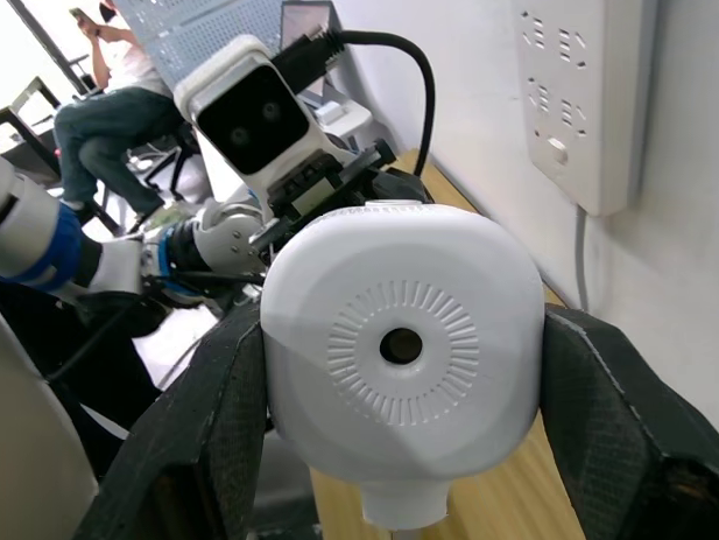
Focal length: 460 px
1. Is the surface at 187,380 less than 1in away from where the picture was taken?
no
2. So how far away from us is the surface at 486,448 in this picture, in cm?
9.3cm
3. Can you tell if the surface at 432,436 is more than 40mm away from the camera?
yes
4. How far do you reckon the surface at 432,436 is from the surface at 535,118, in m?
0.276m
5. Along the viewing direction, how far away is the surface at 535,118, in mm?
308mm
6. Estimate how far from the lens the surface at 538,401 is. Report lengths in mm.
96mm
